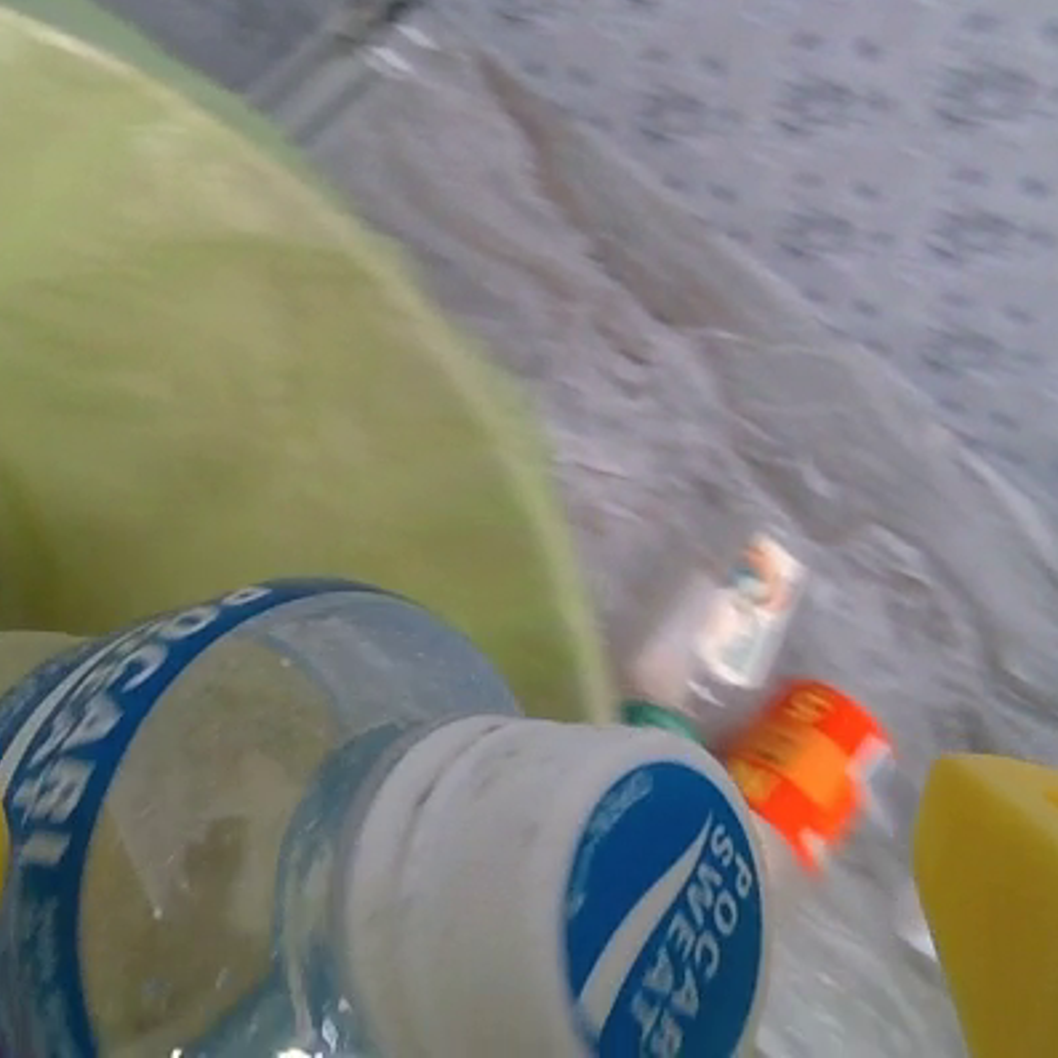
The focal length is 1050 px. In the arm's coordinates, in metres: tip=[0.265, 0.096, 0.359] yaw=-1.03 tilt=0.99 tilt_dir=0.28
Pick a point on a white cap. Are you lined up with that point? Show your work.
White cap: at (555, 878)
Spot straight below the gripper: (456, 813)
Offset right in the picture ≈ 0.002 m
Offset up in the picture ≈ -0.006 m
Picture right, in the arm's axes = (cos(yaw), sin(yaw)) = (cos(-1.03), sin(-1.03)) = (0.515, -0.857)
Picture up, in the arm's axes = (-sin(yaw), cos(yaw)) = (0.857, 0.515)
Move = offset right * picture right + offset up * picture up = 0.002 * (0.515, -0.857) + (-0.006) * (0.857, 0.515) = (-0.004, -0.005) m
Goal = tip + move = (0.265, 0.096) + (-0.004, -0.005) = (0.261, 0.091) m
Distance to move = sqrt((-0.004)^2 + (-0.005)^2) = 0.006 m
Lined up (within 0.02 m)? 0.006 < 0.02, so yes
